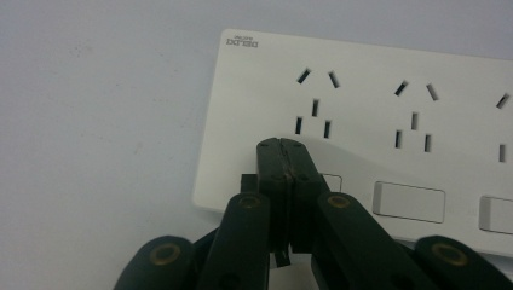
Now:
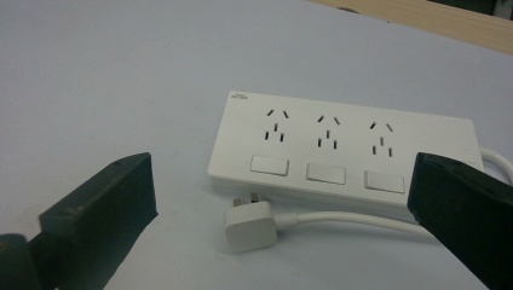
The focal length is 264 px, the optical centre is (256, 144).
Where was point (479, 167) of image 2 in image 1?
out of view
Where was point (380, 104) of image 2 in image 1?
[496, 43]
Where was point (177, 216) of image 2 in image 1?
hidden
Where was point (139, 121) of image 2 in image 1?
[70, 86]
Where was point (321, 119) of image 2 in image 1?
[401, 88]
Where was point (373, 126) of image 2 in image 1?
[502, 102]
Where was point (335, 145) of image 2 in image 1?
[428, 144]
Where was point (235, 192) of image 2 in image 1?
hidden
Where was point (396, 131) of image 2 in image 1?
out of view
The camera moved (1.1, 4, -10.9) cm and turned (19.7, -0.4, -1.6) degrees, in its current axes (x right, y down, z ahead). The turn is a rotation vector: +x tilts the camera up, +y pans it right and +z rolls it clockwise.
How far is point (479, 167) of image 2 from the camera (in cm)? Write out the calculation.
Same point in image 1: out of view, so can't triangulate
Depth by eye ≈ 19.9 cm
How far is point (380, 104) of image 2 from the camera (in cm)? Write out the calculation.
Same point in image 1: (496, 43)
Lens distortion: small
Without the rotation = (496, 43) rotated by (-19.7, 0.4, 1.6) degrees = (486, 144)
Shift in x = 486 - 380 = 106 px
Pixels from centre = 486 - 256 = 230 px
Depth = (focal length · move right - pixels from centre · move ahead) / shift = (264 · 1.1 - 230 · (-10.9)) / 106 = (290.4 - (-2507)) / 106 = 2797.4 / 106 = 26.4 cm
